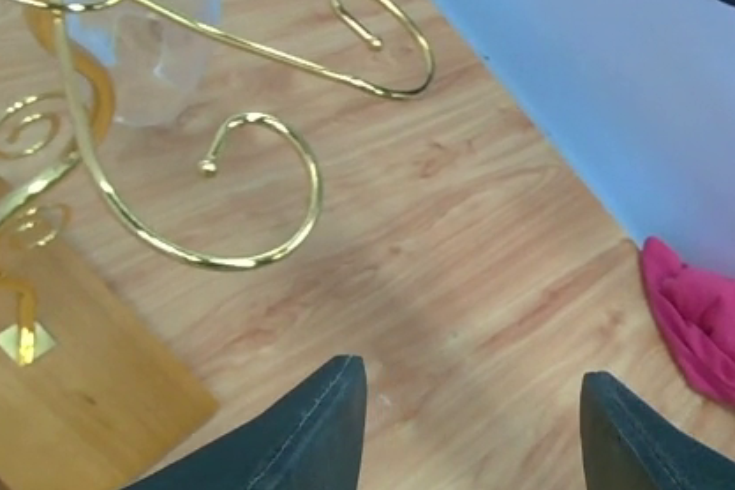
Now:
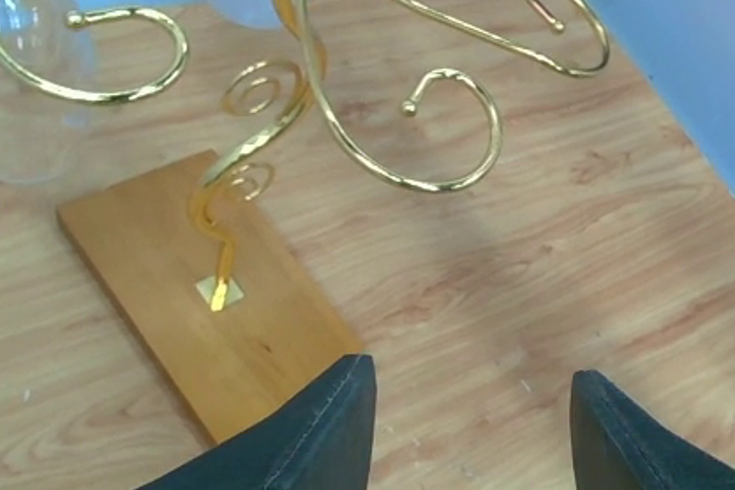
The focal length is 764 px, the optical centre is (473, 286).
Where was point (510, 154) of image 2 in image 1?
[348, 153]
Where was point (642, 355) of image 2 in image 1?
[501, 351]
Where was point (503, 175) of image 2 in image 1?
[343, 175]
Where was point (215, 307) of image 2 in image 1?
[23, 361]
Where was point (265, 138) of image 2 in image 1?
[54, 175]
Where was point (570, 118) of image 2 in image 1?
[407, 109]
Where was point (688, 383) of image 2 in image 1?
[550, 373]
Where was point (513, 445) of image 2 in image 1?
[378, 464]
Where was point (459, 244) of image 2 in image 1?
[300, 255]
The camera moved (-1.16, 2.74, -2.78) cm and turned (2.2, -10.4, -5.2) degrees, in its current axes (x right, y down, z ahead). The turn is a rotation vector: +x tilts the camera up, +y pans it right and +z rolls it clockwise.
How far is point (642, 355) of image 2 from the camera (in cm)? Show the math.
Match in image 1: (501, 351)
Lens distortion: small
Without the rotation = (501, 351) rotated by (-2.2, 10.4, 5.2) degrees = (635, 391)
Parallax in y = 391 - 355 = 36 px
Pixels from centre = 391 - 286 = 105 px
Depth = (focal length × move down - pixels from centre × move ahead) / parallax = (764 × 2.74 - 105 × (-2.78)) / 36 = (2093.36 - (-291.9)) / 36 = 2385.26 / 36 = 66.3 cm
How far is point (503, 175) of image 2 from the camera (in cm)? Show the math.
Match in image 1: (343, 175)
Lens distortion: small
Without the rotation = (343, 175) rotated by (-2.2, 10.4, 5.2) degrees = (492, 201)
Parallax in y = 201 - 175 = 26 px
Pixels from centre = 201 - 286 = -85 px
Depth = (focal length × move down - pixels from centre × move ahead) / parallax = (764 × 2.74 - (-85) × (-2.78)) / 26 = (2093.36 - 236.3) / 26 = 1857.06 / 26 = 71.4 cm
